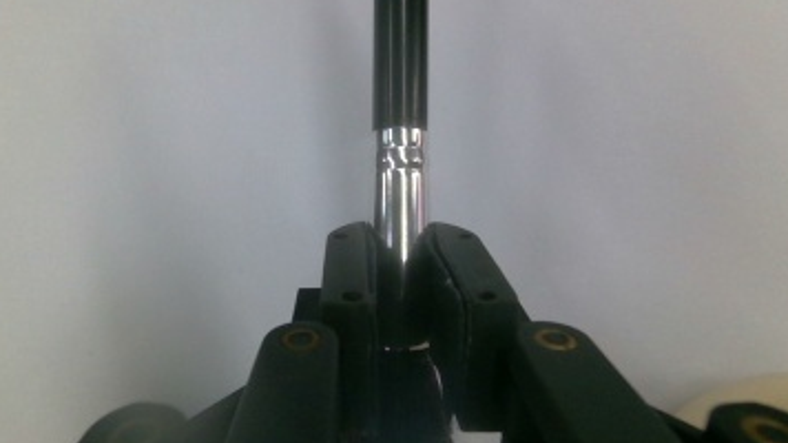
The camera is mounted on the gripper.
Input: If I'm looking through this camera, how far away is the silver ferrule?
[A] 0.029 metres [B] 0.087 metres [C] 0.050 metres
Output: B
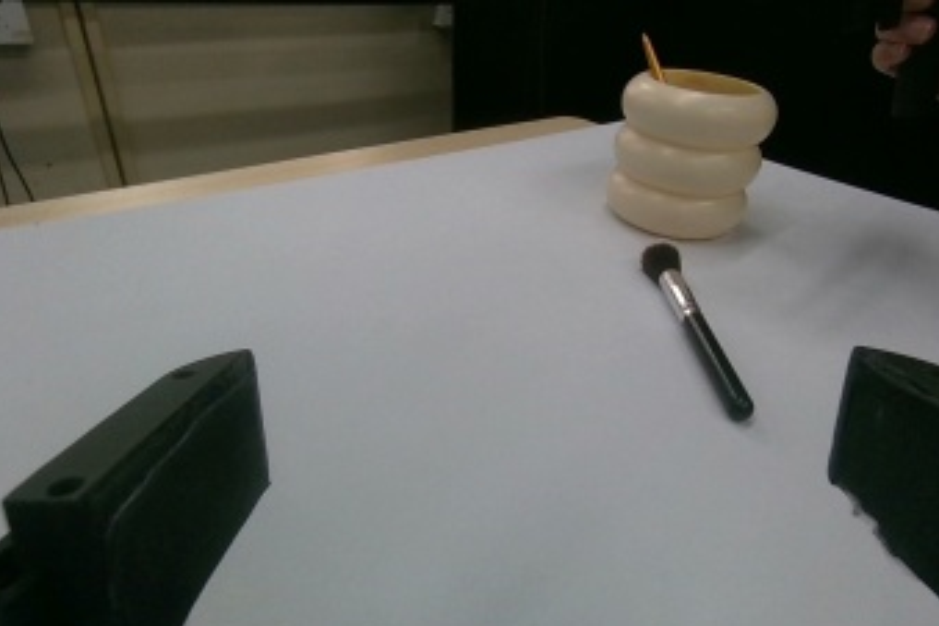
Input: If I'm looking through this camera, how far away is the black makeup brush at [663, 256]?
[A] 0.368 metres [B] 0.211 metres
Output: A
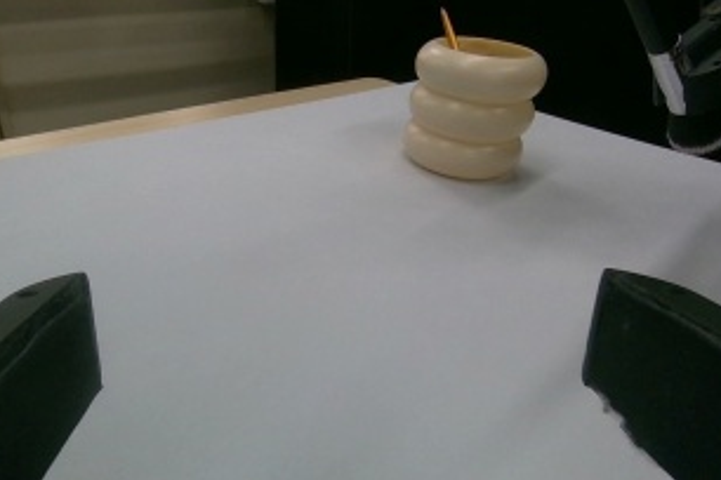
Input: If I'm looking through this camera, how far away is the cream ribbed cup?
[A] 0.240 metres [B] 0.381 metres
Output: B
